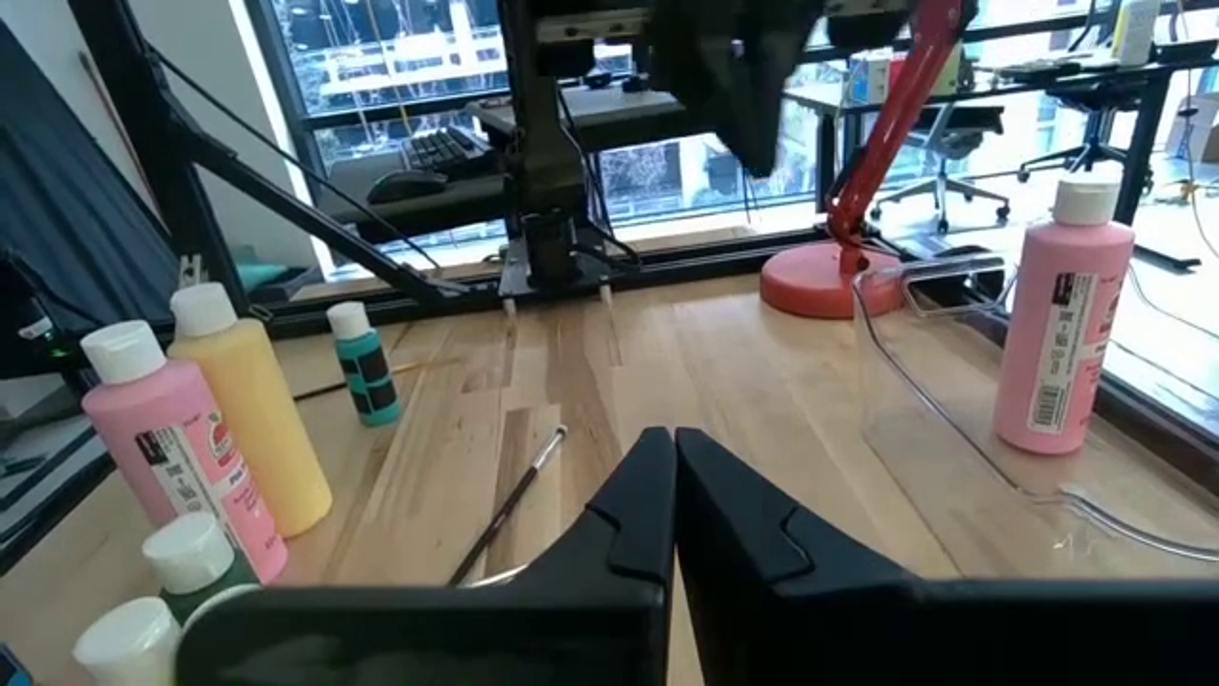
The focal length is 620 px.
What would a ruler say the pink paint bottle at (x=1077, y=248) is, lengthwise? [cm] 16.6 cm
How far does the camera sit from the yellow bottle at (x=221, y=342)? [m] 0.340 m
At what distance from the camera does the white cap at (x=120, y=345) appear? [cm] 29.0 cm
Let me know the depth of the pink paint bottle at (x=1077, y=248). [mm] 324 mm
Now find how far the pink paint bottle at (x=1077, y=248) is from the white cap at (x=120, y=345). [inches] 19.0 in
